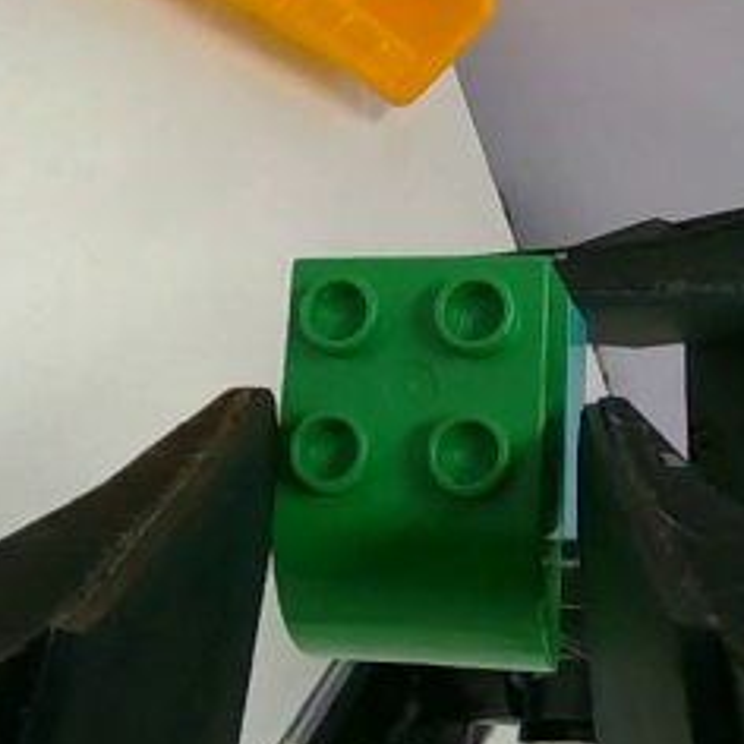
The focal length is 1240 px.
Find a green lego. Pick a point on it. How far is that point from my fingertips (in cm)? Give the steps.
Where the fingertips would meet: pixel (421, 417), depth ≈ 14.9 cm
Green lego: pixel (433, 370), depth ≈ 13.7 cm
Ahead = object depth − fingertip depth = 13.7 − 14.9 = -1.2 cm
Right of the fingertips ≈ 0.2 cm
Down from the fingertips ≈ -0.7 cm
Distance = √(ahead² + right² + down²) = √((-1.2)² + 0.2² + (-0.7)²) = 1.4 cm
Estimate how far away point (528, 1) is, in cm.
75.5
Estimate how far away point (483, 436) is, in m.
0.14
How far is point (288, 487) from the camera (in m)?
0.14
